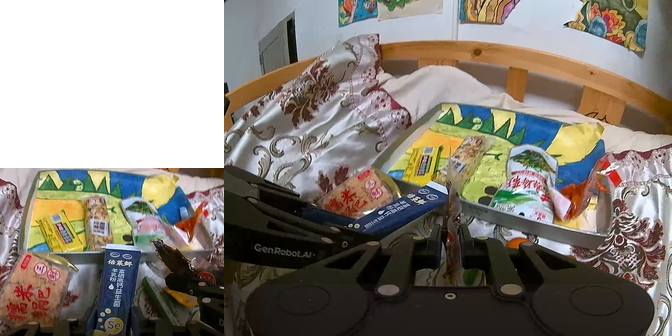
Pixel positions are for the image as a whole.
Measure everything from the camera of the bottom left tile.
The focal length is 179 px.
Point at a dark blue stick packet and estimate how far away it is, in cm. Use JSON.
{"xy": [117, 291], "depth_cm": 17.1}
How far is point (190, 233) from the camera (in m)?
0.33
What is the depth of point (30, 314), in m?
0.18
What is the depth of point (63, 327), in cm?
9.0
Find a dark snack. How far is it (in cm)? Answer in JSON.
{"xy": [169, 255], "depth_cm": 18.9}
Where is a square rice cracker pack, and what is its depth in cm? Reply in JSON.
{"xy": [34, 291], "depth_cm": 20.0}
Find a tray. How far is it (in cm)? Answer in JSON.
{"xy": [28, 214], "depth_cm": 29.2}
